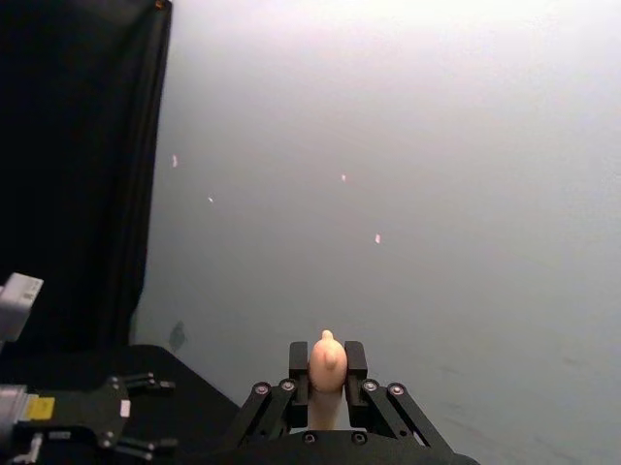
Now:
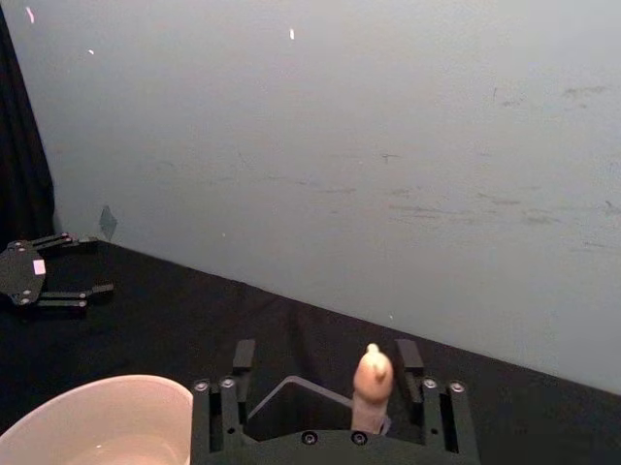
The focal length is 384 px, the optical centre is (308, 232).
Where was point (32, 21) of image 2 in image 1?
[174, 166]
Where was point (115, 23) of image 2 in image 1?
[235, 186]
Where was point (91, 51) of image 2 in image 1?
[211, 199]
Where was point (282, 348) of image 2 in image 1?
out of view
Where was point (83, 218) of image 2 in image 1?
[158, 326]
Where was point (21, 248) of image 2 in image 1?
[116, 384]
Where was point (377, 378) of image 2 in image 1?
moved
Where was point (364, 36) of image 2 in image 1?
[440, 258]
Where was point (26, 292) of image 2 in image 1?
[109, 433]
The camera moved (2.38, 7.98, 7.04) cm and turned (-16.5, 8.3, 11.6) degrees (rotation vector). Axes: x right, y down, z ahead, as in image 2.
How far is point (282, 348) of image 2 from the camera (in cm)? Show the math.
Same point in image 1: out of view, so can't triangulate
Depth ~ 45.3 cm
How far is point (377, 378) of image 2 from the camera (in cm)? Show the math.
Same point in image 1: it moved, so can't triangulate
Depth ~ 15.4 cm
